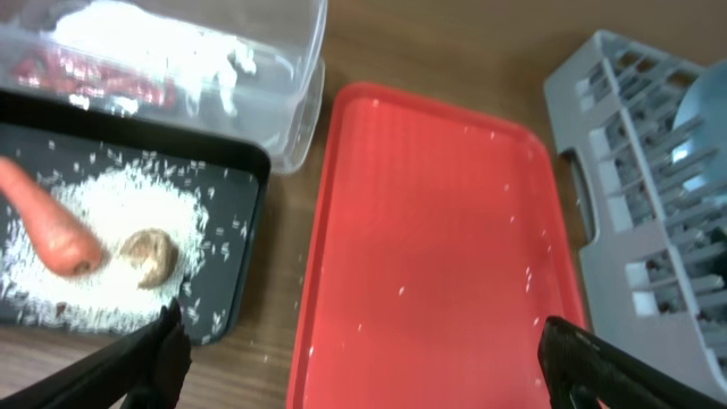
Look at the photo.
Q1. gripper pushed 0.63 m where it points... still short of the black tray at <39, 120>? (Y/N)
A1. N.

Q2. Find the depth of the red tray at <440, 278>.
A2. ~0.380 m.

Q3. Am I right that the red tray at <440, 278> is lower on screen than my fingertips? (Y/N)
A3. N.

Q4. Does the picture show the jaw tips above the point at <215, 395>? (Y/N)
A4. Y.

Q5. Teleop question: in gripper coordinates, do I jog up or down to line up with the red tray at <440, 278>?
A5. Down.

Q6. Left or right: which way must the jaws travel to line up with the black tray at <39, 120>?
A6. Left.

